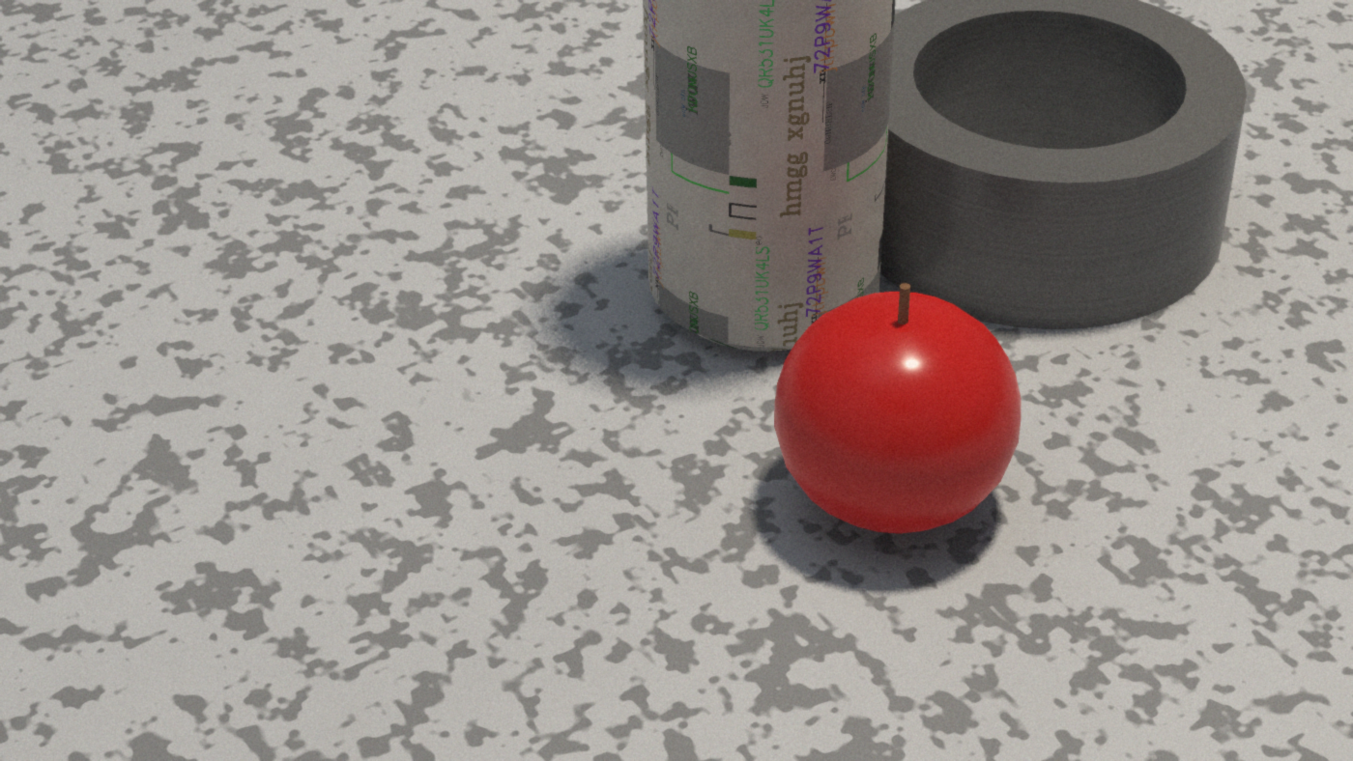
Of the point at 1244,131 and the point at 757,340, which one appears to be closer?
the point at 757,340

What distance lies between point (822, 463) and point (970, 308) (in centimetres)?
11.2

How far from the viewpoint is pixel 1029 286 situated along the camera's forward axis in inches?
24.20

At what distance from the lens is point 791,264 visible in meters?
0.591

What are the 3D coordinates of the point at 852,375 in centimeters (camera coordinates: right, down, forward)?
(4.1, -0.1, 52.6)

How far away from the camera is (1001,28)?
0.668 m

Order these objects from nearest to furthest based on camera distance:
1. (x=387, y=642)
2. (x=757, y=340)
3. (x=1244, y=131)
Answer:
(x=387, y=642) → (x=757, y=340) → (x=1244, y=131)

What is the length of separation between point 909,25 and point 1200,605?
8.13 inches

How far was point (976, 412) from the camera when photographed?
0.526 meters

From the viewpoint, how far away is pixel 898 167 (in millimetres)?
617

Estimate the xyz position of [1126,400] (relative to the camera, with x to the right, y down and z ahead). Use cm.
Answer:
(11.9, 0.5, 59.8)

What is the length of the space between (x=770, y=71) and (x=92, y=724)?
222mm

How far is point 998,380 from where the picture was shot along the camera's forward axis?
1.748 feet

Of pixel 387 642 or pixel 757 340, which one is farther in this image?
pixel 757 340

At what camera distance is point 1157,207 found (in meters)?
0.604

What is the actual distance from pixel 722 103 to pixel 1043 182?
0.091m

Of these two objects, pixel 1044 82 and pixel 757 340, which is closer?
pixel 757 340

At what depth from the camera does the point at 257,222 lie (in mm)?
668

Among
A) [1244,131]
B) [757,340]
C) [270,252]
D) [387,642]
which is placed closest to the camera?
[387,642]

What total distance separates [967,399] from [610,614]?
0.322 feet

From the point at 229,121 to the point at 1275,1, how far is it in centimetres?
35.1

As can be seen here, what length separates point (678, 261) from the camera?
0.603 meters

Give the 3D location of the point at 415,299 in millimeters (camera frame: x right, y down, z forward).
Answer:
(-73, -23, 636)
